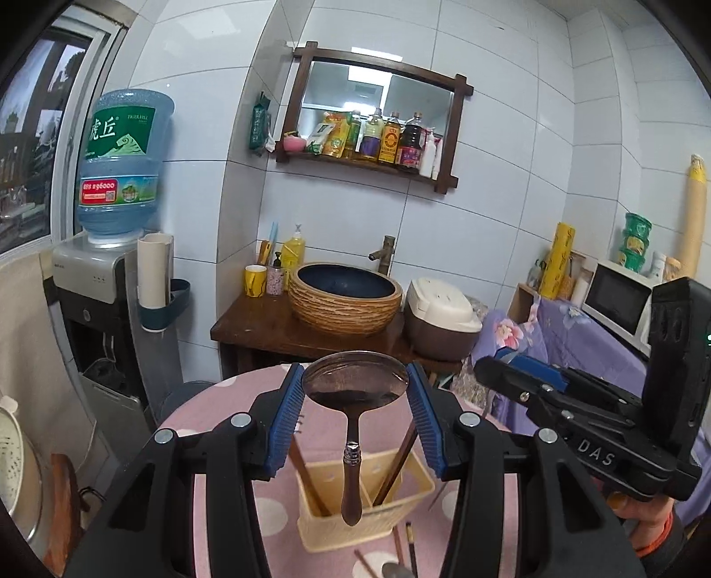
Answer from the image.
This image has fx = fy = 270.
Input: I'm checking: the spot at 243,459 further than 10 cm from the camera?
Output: No.
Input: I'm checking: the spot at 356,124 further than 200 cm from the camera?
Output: No.
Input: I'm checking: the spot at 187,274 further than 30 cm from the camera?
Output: Yes.
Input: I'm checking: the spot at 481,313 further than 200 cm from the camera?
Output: No.
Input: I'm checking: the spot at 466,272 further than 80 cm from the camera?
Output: Yes.
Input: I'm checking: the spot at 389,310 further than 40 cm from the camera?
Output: Yes.
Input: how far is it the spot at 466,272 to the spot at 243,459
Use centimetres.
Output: 128.4 cm.
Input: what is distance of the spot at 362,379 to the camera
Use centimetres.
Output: 10.9 cm.
